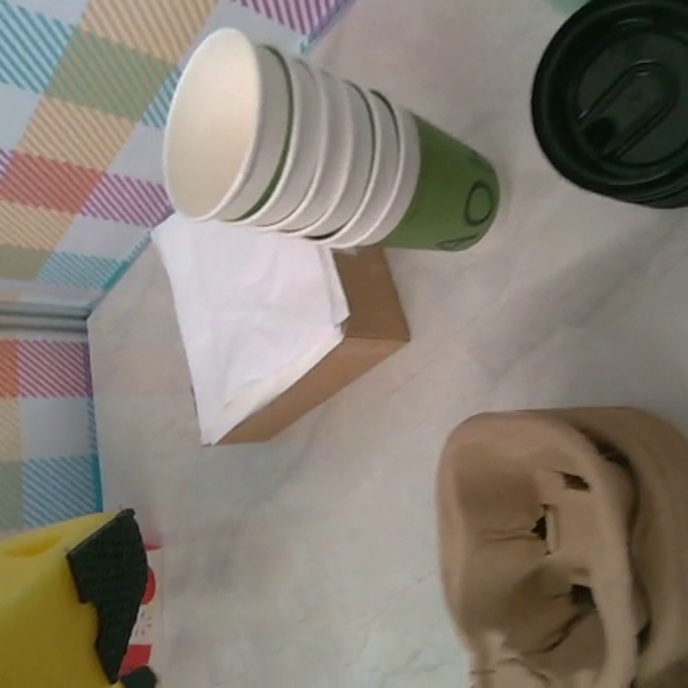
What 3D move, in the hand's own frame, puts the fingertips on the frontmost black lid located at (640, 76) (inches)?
right by 3.9 in; up by 1.5 in; forward by 9.4 in
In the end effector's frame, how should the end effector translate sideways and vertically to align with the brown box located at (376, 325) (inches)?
left by 1.2 in; down by 5.2 in
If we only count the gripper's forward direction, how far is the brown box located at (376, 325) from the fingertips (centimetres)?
31.3 cm
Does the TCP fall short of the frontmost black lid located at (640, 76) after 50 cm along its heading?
no
